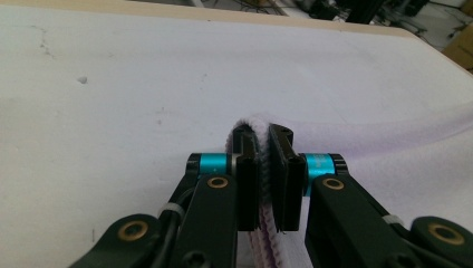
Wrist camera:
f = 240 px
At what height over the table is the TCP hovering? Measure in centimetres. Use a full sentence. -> To bring its tips level with the table, the hand must descend 3.3 centimetres.
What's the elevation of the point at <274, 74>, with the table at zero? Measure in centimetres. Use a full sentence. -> The point at <274, 74> is 0.0 centimetres above the table.
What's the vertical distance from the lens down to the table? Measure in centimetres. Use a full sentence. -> The camera is 11.7 centimetres above the table.
